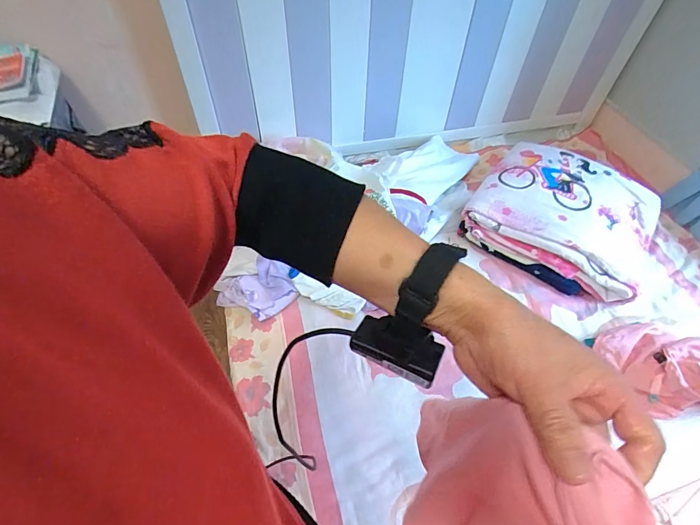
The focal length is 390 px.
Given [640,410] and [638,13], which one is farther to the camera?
[638,13]

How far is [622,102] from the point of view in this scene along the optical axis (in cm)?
165.1

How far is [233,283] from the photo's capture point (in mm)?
1061

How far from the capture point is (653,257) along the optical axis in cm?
123.1

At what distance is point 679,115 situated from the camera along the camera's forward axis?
167.2 cm

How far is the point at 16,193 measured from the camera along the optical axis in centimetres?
16.6

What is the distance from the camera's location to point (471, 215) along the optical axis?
3.925ft

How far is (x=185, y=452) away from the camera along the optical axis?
16.9 centimetres

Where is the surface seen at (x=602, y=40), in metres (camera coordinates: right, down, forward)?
(0.928, -0.813, 1.433)

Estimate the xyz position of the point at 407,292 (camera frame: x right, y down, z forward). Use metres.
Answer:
(0.040, 0.021, 0.274)

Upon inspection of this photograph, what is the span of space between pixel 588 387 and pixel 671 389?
92.5 centimetres

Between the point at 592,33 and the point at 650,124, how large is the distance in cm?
58.6

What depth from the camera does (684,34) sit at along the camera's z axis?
1457 millimetres

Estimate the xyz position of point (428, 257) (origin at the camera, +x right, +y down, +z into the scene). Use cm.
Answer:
(5.4, -0.3, 26.8)

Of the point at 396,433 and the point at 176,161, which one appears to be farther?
the point at 396,433

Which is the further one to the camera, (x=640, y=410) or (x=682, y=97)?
(x=682, y=97)

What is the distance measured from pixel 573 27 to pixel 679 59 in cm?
54.1

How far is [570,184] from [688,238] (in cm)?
50.8

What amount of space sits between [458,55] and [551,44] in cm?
34.2

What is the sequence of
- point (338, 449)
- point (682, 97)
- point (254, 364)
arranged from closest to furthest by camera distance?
point (338, 449) < point (254, 364) < point (682, 97)

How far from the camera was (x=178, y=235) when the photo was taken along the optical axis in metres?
0.243

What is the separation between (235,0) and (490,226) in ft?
3.136

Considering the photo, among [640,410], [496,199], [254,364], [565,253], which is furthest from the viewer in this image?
[496,199]
